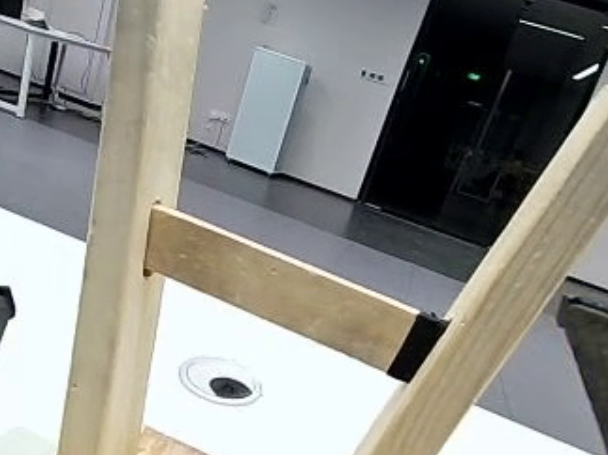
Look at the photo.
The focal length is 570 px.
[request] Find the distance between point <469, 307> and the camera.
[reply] ~18.8 centimeters
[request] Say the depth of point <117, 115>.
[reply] ~20.3 centimeters
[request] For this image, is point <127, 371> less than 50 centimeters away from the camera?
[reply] yes
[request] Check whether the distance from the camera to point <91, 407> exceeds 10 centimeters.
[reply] yes
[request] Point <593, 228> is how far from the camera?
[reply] ~17.7 centimeters
